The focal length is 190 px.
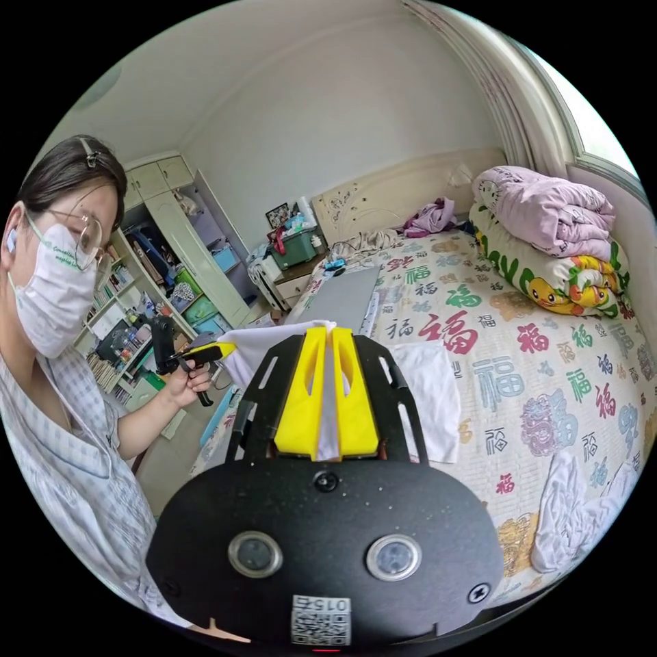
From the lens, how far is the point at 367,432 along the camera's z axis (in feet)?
0.20

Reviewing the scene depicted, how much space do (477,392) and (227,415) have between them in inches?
41.40

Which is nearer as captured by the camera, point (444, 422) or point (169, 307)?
point (444, 422)

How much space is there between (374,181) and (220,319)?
8.645ft

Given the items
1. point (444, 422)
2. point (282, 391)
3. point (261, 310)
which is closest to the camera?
point (282, 391)

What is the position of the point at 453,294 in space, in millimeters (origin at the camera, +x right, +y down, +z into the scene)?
(581, -176, 789)

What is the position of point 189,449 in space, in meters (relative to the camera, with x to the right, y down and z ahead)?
(-1.445, 1.201, 1.452)

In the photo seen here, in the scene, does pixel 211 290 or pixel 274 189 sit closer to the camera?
pixel 274 189

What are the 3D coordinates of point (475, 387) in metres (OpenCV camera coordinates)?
(0.418, 0.158, 0.445)

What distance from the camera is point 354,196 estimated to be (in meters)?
1.69

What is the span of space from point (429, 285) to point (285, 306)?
185.6 centimetres

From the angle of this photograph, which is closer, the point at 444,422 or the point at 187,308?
the point at 444,422

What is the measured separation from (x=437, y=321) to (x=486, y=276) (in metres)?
0.43

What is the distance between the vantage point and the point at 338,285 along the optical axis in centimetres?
139.0

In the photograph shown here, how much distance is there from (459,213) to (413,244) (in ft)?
2.32

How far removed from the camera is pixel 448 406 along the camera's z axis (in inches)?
17.46

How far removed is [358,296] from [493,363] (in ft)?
2.68

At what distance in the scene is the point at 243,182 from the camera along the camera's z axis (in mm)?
1875

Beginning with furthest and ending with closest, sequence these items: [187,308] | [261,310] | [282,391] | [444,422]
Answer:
[261,310] → [187,308] → [444,422] → [282,391]

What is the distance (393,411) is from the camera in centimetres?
6.8

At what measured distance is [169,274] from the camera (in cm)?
189.4

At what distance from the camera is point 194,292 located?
86.29 inches

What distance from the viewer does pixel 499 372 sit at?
43.3 cm
